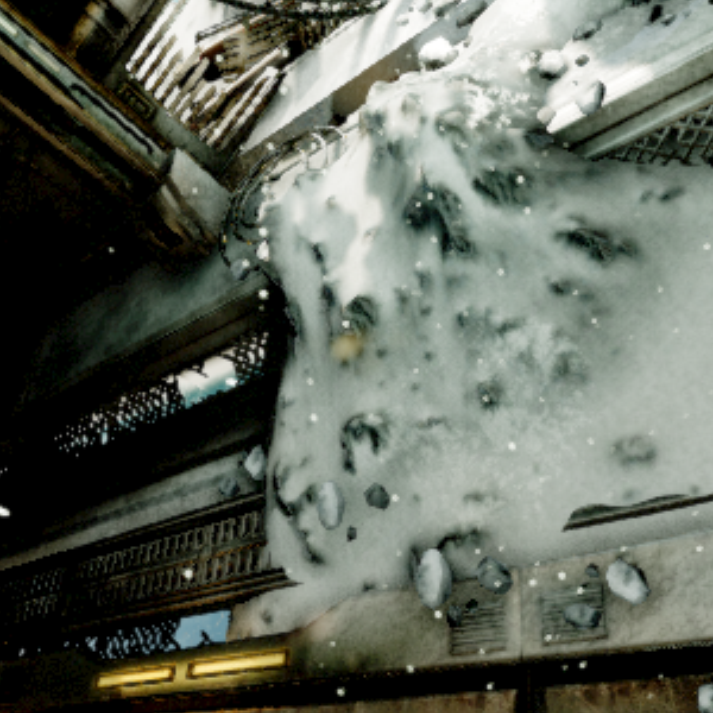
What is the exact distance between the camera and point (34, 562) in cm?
491

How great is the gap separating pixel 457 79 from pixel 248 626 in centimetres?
254

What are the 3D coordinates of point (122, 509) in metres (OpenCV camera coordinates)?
(-1.46, 0.97, 4.60)

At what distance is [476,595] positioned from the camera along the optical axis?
271 centimetres

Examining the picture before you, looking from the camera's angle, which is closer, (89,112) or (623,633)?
(623,633)

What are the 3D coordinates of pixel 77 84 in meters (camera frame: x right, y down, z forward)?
(-1.42, -1.34, 4.06)

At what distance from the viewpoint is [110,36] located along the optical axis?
4350 mm

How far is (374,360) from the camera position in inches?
131

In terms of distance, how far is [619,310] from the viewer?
2.86 meters

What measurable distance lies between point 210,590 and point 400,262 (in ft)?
6.01

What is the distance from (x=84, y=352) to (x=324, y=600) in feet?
8.69

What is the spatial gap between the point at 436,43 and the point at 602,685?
2974 mm

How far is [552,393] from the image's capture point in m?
2.89

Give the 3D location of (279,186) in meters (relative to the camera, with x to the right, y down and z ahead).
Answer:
(-0.43, -0.90, 4.35)

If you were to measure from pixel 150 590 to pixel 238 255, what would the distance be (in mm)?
1895

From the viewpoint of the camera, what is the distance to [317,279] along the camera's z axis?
3.61m

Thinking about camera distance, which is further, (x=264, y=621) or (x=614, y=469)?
(x=264, y=621)

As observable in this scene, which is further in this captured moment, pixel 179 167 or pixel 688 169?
pixel 179 167

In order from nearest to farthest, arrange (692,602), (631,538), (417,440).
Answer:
(692,602) → (631,538) → (417,440)

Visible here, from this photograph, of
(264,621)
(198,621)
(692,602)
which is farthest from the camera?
(198,621)

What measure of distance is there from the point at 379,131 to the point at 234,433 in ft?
5.83

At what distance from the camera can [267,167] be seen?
456cm

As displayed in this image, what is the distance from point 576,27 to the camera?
3356 millimetres
